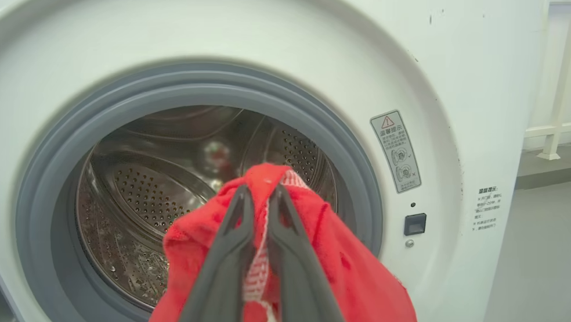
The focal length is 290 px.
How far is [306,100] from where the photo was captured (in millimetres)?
219

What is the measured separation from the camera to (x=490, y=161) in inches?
10.31

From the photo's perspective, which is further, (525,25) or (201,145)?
(201,145)

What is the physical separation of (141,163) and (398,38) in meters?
0.511

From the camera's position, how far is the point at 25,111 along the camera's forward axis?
0.173m

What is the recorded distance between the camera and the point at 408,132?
252 millimetres

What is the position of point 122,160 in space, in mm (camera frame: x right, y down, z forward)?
(-320, -1, 526)

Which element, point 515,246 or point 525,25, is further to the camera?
point 515,246

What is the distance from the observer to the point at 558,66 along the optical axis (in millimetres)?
1230

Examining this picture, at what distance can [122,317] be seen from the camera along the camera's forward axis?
298mm

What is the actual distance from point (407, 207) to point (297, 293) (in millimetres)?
246

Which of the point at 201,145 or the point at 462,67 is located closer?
the point at 462,67

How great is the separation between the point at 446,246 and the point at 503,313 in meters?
0.606

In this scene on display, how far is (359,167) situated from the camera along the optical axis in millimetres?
252

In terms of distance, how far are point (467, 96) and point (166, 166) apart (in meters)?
0.522

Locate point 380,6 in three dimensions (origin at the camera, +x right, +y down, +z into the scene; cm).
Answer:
(6.6, -10.7, 19.4)

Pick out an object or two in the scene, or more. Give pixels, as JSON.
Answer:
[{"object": "steel drum", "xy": [150, 192]}, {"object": "red cloth", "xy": [353, 286]}]

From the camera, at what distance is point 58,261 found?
22.8cm
